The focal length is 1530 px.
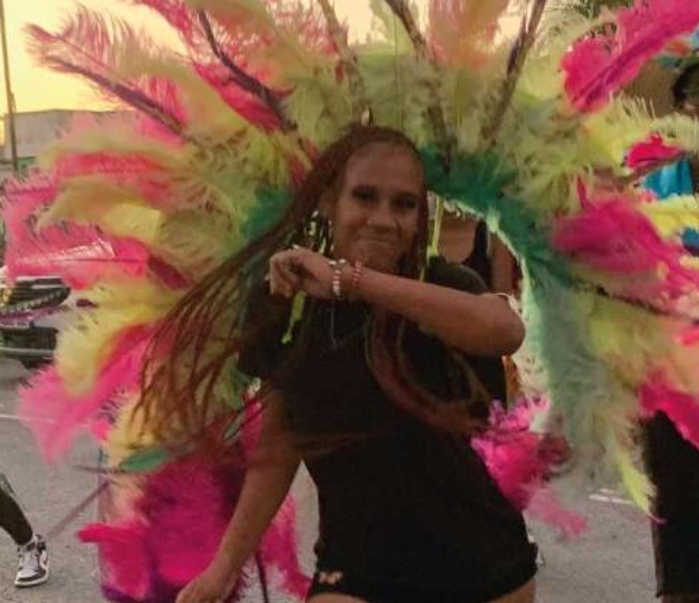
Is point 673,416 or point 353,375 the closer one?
point 353,375

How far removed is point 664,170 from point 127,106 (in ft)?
5.14

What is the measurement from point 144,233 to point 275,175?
11.3 inches

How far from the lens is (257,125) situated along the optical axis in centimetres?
296

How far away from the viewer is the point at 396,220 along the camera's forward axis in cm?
281

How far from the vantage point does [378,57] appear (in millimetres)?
2925

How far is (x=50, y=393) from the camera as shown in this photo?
10.1 feet

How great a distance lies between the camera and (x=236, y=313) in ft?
9.75

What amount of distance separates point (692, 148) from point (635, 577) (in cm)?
372

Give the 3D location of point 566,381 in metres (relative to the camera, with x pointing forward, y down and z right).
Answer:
(3.10, 0.16, 0.43)

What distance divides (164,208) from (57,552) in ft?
14.2

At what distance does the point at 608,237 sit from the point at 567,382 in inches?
12.8

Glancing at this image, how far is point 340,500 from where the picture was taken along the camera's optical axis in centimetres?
282

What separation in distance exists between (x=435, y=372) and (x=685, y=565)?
1.24 metres

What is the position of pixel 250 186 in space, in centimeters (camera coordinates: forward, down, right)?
(298, -22, -19)

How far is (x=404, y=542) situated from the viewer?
2781 millimetres

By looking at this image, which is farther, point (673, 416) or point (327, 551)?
point (673, 416)

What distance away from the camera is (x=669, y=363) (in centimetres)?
309

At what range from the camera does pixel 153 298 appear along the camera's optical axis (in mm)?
3025

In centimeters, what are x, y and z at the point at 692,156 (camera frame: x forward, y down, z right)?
(345, -32, 76)
